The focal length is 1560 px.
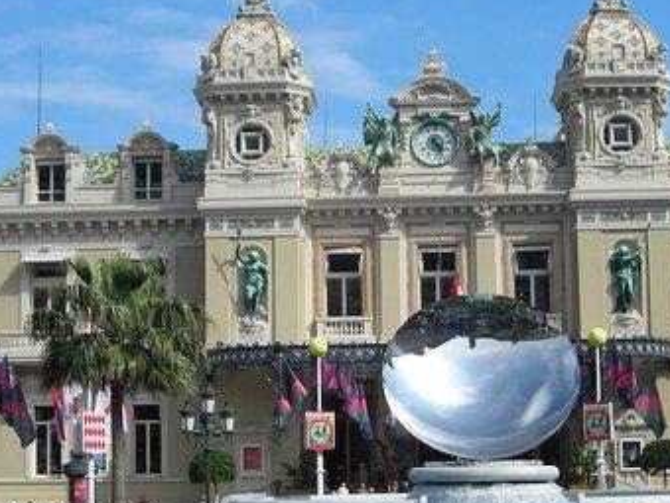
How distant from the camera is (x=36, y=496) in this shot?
181 feet

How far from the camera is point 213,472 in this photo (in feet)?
167

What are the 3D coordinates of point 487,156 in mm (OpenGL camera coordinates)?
(5403, 3344, -55077)

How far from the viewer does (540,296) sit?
55.1 meters

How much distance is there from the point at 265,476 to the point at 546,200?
543 inches

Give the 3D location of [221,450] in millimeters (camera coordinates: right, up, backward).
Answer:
(-3884, -6821, -53275)

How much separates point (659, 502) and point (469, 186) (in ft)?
86.9

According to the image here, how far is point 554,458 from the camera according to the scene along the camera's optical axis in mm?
54245

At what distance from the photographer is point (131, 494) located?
5511cm

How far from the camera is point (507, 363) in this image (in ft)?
112

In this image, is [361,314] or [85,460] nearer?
[85,460]

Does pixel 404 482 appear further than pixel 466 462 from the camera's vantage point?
Yes

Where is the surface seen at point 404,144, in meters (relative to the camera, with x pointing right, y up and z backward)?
(2.50, 3.80, -55.74)

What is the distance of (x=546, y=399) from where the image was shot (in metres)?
33.8

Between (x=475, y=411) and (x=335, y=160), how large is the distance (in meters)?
23.4

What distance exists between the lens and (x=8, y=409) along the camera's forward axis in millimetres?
42314

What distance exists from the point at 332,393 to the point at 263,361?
2570mm

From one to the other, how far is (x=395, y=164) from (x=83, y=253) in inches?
460

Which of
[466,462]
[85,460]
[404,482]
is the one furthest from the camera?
[404,482]

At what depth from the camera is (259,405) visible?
179ft

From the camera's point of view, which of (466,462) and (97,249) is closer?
(466,462)

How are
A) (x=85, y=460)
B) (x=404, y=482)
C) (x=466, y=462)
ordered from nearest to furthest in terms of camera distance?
(x=466, y=462), (x=85, y=460), (x=404, y=482)

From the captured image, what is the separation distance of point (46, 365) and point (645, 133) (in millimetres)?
23272
